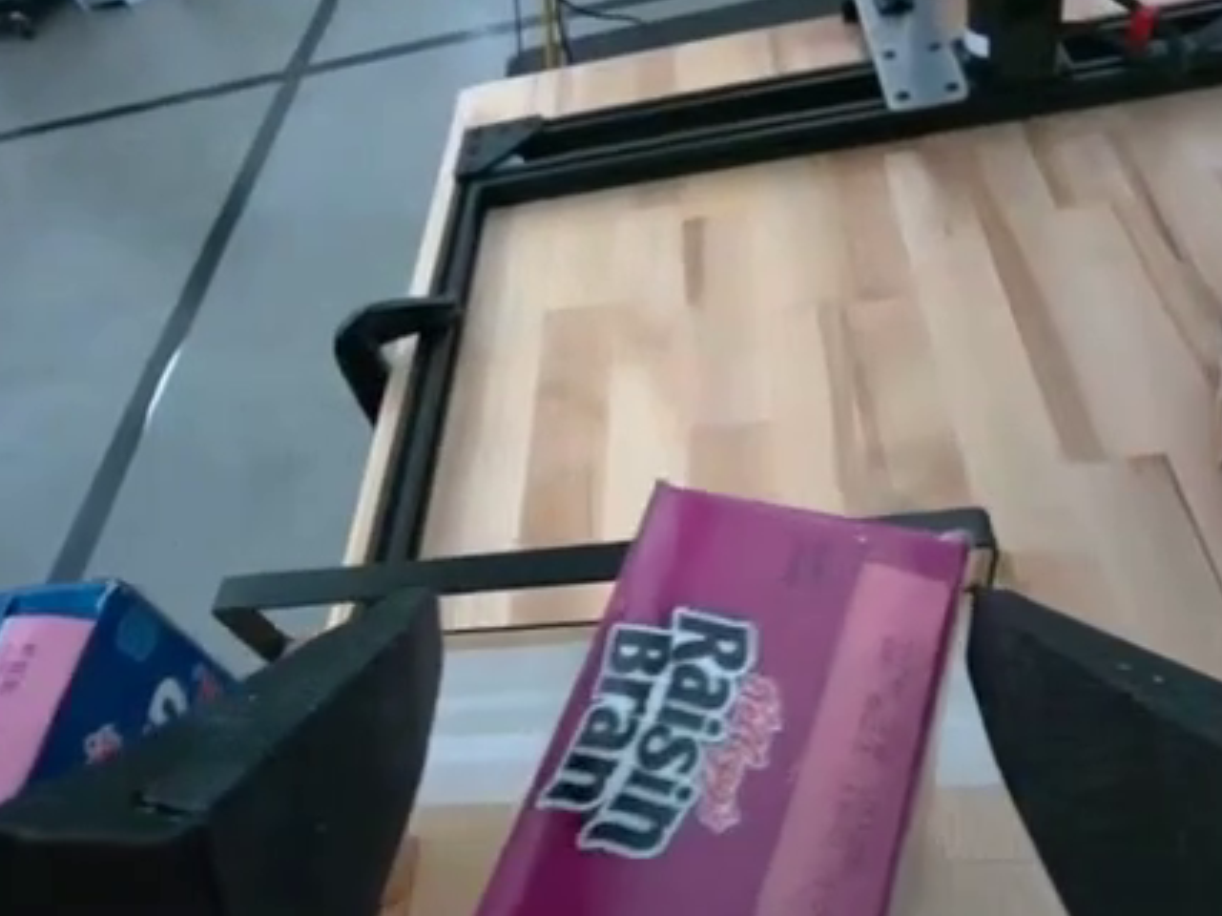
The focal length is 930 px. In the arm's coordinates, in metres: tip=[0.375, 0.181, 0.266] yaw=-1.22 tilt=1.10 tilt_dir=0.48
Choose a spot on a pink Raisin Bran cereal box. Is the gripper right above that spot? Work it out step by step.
Pink Raisin Bran cereal box: at (702, 854)
Spot straight below the gripper: (709, 628)
Gap right in the picture ≈ -0.002 m
Gap up in the picture ≈ -0.026 m
Picture right, in the arm's axes = (cos(yaw), sin(yaw)) = (cos(-1.22), sin(-1.22)) = (0.344, -0.939)
Picture up, in the arm's axes = (-sin(yaw), cos(yaw)) = (0.939, 0.344)
Move = gap right * picture right + gap up * picture up = -0.002 * (0.344, -0.939) + (-0.026) * (0.939, 0.344) = (-0.025, -0.007) m
Target = tip + move = (0.375, 0.181) + (-0.025, -0.007) = (0.350, 0.174) m
Distance to move = sqrt((-0.025)^2 + (-0.007)^2) = 0.026 m
Lined up (within 0.02 m)? 0.026 >= 0.02, so no
